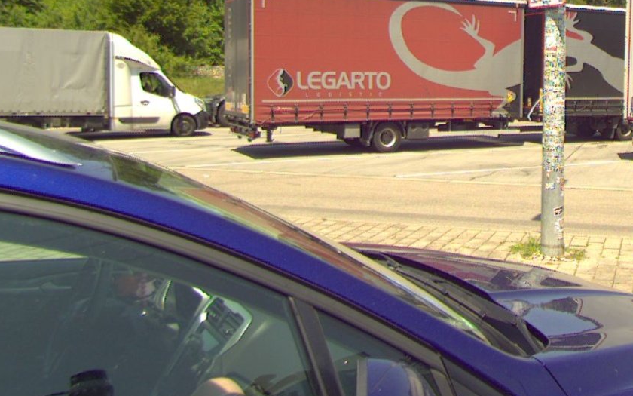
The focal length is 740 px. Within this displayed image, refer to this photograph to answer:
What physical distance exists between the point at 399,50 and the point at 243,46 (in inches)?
156

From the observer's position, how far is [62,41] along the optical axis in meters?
23.0

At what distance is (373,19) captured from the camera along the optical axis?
18.5 meters

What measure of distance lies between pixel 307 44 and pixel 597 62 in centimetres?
923

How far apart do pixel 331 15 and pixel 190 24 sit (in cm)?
2289

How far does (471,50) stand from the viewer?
19.6 m

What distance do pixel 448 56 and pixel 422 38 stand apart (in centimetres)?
92

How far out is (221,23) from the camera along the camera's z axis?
19720 millimetres

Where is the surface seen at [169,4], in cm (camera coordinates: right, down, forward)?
(-728, -937, 3858)

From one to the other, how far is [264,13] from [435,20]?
4607 millimetres

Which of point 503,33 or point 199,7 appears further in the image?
point 199,7

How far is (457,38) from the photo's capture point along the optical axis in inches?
765

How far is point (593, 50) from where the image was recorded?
21102 millimetres

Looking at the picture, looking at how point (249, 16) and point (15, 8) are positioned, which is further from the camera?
point (15, 8)

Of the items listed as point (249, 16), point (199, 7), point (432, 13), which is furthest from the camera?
point (199, 7)

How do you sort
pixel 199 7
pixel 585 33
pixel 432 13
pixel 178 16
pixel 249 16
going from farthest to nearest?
pixel 199 7 → pixel 178 16 → pixel 585 33 → pixel 432 13 → pixel 249 16

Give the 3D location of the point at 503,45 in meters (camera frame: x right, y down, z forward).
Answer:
(5.19, -4.06, 19.95)

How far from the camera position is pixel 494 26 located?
64.6 ft

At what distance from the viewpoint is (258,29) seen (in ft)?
57.8

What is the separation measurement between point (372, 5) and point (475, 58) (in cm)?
331

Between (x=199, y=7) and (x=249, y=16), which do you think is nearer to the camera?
(x=249, y=16)

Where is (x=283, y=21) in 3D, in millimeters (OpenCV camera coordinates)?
(-753, -4020, 17742)

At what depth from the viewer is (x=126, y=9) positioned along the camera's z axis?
3876cm
